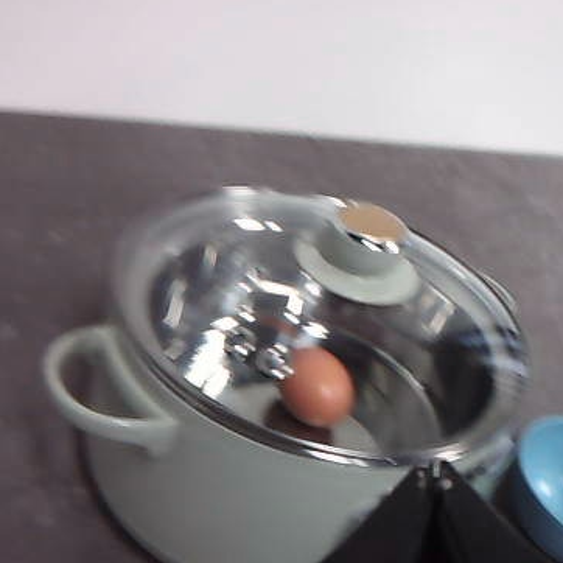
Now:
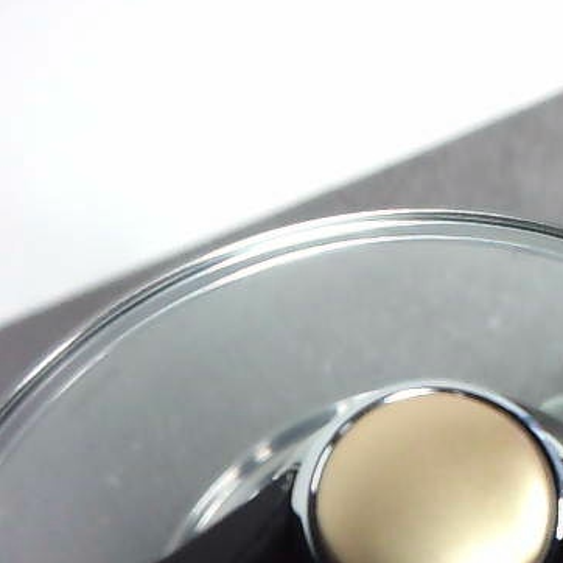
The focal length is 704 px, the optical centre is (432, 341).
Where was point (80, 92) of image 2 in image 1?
out of view
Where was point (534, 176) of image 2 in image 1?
[468, 192]
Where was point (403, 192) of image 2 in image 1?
[362, 160]
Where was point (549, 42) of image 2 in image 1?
[509, 107]
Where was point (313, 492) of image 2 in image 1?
moved
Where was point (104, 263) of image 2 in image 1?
[95, 103]
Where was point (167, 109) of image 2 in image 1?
[206, 2]
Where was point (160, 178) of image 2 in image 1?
[175, 54]
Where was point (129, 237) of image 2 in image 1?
[126, 91]
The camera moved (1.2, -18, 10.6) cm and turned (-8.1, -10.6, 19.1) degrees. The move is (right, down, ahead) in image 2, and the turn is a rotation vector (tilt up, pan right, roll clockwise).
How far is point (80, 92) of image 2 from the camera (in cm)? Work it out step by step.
In image 1: out of view, so can't triangulate
Estimated depth: about 58.3 cm
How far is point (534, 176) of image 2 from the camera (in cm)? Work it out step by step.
In image 1: (468, 192)
Lens distortion: small
Corrected for the turn = (468, 192) rotated by (8.1, 10.6, -19.1) degrees = (531, 55)
Disparity in y = 55 - 176 = -121 px
Pixels from centre = 55 - 341 = -286 px
Depth = (focal length * move down - pixels from centre * move ahead) / disparity = (704 * (-18) - (-286) * 10.6) / (-121) = (-12672 - (-3031.6)) / (-121) = -9640.4 / (-121) = 79.7 cm
